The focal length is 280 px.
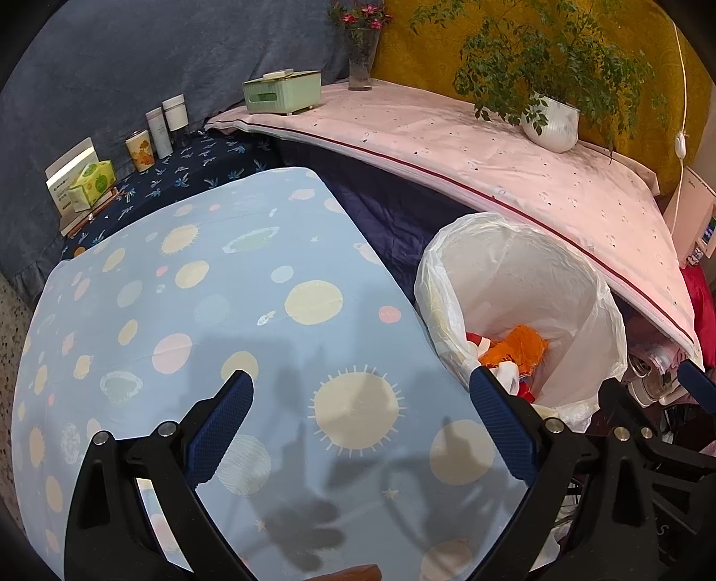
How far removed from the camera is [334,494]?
147mm

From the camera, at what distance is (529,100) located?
1.443 ft

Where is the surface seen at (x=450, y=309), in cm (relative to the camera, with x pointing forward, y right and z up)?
(22.2, 7.7, -1.6)

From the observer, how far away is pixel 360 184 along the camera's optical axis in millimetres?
677

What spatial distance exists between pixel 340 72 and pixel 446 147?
95.0 centimetres

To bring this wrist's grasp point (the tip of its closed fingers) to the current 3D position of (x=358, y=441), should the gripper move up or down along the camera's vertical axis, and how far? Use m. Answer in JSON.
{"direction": "down", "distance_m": 0.071}

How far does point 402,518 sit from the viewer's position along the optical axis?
0.438 feet

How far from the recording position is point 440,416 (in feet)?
0.590

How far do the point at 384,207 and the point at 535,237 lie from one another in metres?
0.438

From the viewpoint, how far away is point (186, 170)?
580mm

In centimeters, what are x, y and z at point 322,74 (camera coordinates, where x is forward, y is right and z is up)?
(92.0, -15.9, 93.9)

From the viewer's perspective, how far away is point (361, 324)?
0.234 metres

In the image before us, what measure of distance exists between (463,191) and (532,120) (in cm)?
39.0

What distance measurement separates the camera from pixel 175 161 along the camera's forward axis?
2.121 ft

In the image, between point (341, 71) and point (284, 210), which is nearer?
point (284, 210)

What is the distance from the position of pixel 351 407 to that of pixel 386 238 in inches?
24.20

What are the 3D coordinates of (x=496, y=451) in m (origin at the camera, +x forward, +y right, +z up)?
(0.158, 0.100, -0.118)

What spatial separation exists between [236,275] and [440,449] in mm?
254

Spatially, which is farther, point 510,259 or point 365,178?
point 365,178

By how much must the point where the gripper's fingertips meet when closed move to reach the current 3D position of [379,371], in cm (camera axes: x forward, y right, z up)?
(7.5, 1.6, -2.8)

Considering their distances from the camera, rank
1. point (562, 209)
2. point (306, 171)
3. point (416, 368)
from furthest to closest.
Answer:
point (306, 171)
point (562, 209)
point (416, 368)

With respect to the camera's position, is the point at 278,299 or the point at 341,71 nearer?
the point at 278,299

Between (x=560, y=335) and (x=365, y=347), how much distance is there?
0.292 m

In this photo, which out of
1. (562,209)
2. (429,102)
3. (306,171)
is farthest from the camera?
(429,102)

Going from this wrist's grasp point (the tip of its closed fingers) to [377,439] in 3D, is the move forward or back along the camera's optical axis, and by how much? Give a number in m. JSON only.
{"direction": "forward", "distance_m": 0.042}

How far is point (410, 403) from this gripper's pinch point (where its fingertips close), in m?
0.085

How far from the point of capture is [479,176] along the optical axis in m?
0.347
